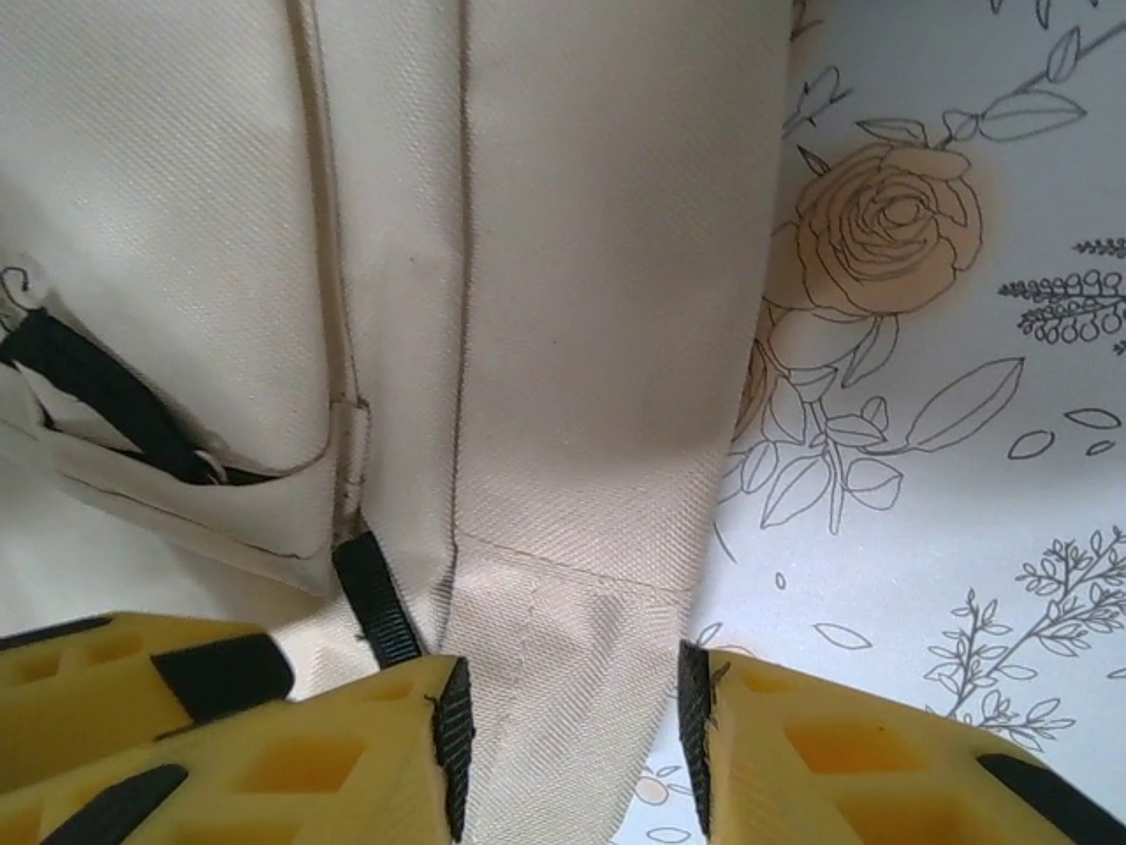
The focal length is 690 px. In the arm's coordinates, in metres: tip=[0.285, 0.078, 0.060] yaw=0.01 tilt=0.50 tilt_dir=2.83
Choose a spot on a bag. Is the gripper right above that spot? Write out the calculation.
Bag: at (581, 352)
Spot straight below the gripper: (665, 569)
Offset right in the picture ≈ -0.015 m
Offset up in the picture ≈ 0.039 m
Picture right, in the arm's axes = (cos(yaw), sin(yaw)) = (cos(0.01), sin(0.01)) = (1.000, 0.010)
Picture up, in the arm's axes = (-sin(yaw), cos(yaw)) = (-0.010, 1.000)
Move = offset right · picture right + offset up · picture up = -0.015 · (1.000, 0.010) + 0.039 · (-0.010, 1.000) = (-0.015, 0.039) m
Goal = tip + move = (0.285, 0.078) + (-0.015, 0.039) = (0.270, 0.117) m
Length of the move = √((-0.015)² + 0.039²) = 0.042 m
Lined up (within 0.02 m)? 0.042 ≥ 0.02, so no
